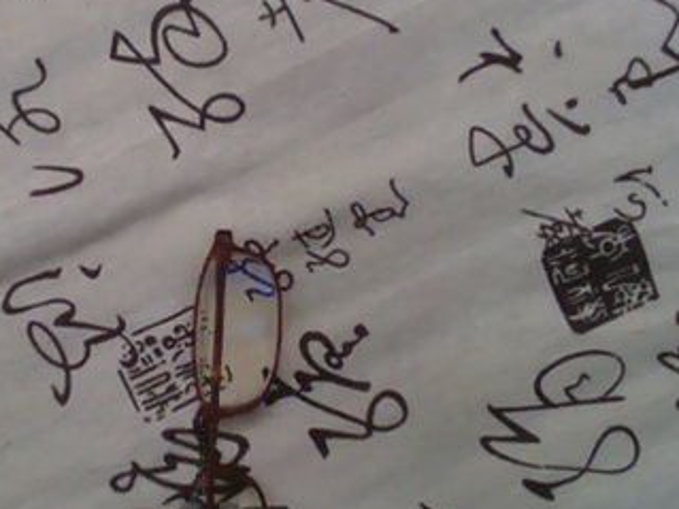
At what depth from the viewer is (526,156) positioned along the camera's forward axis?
0.991ft

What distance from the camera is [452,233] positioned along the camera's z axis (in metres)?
0.30

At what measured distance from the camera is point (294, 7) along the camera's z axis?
0.28 m

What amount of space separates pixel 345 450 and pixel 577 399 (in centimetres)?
7.5

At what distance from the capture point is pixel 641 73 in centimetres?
30.8

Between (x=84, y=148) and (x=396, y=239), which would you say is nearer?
(x=84, y=148)

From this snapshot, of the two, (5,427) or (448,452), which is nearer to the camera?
(5,427)

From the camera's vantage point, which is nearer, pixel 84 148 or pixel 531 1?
pixel 84 148

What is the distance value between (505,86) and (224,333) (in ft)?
0.37

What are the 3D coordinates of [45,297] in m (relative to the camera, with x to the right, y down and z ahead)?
(-0.087, 0.013, 0.277)

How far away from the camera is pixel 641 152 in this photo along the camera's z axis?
0.31 m

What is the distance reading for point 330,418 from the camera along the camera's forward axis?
298 millimetres

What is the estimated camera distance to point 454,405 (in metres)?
0.31

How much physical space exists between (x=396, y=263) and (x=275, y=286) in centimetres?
3.8

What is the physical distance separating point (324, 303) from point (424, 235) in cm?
3.7

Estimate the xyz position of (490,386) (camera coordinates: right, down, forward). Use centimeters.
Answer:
(4.7, 4.1, 30.7)

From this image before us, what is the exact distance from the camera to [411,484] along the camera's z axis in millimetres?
305

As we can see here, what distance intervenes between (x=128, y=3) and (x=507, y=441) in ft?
0.58

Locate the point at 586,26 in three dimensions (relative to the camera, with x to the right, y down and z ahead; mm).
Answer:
(74, -69, 302)

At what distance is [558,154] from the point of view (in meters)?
0.30

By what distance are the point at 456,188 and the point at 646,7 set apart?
0.259 ft
